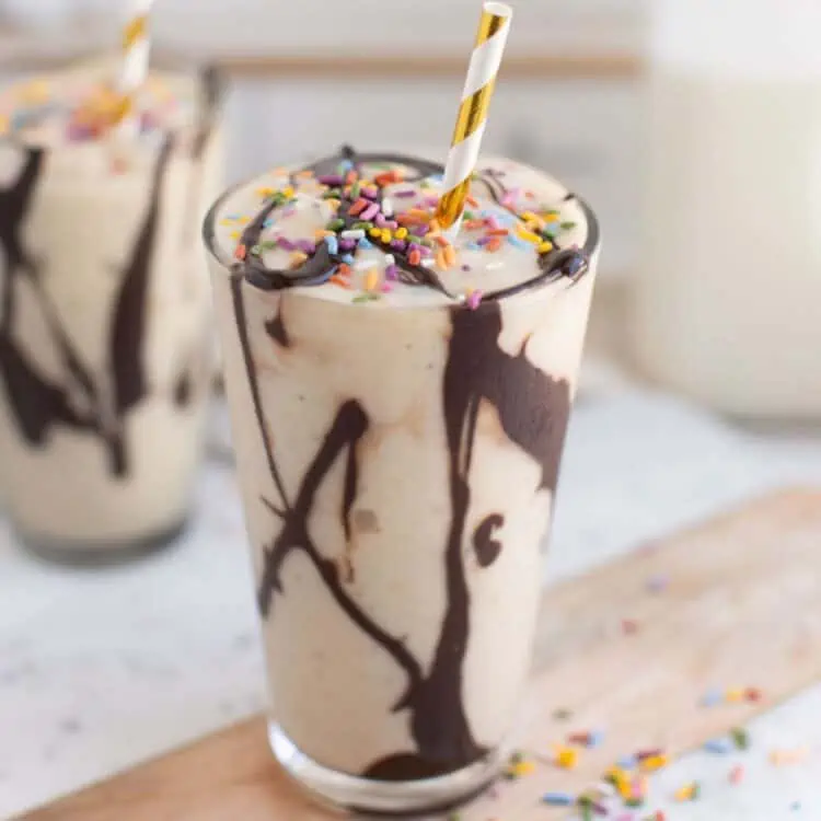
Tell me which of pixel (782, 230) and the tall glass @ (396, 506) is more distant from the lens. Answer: pixel (782, 230)
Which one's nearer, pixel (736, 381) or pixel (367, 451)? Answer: pixel (367, 451)
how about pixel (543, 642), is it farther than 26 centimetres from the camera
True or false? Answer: true
